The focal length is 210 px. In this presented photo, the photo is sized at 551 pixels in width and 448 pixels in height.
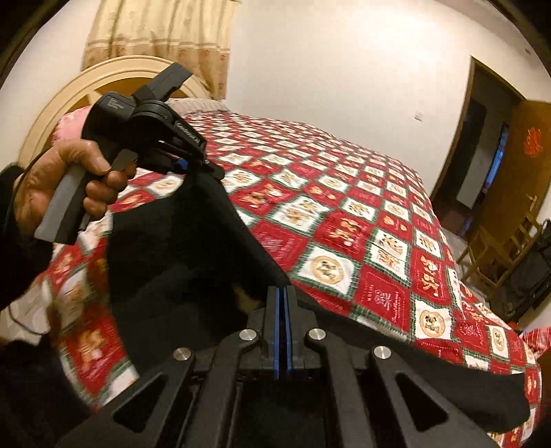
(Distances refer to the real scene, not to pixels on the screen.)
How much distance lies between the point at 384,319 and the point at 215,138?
2.582 feet

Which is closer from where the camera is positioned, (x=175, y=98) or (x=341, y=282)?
(x=341, y=282)

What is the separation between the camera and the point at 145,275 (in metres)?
0.214

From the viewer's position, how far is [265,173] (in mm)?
513

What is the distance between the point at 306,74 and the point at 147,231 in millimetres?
2243

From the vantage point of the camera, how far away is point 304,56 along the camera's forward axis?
5.127 ft

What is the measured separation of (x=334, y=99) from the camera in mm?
1757

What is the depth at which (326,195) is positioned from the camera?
0.479m

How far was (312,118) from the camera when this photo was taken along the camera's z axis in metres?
1.941

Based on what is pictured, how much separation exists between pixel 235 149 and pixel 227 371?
0.681 metres

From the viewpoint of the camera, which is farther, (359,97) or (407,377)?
(359,97)

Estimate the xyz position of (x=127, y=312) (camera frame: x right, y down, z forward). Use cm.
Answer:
(-16.6, 8.2, 18.0)

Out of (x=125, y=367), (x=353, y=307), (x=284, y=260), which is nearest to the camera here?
(x=125, y=367)

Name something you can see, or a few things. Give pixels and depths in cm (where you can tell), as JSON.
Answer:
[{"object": "quilted bedspread", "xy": [344, 221], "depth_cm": 39.9}, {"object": "cream headboard", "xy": [69, 90]}]

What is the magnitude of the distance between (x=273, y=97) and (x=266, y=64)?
0.408 metres

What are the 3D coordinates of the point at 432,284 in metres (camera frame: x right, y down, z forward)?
(0.278, 0.083, 0.300)

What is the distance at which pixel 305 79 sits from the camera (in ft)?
5.631

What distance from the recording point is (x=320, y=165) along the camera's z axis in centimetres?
64.5
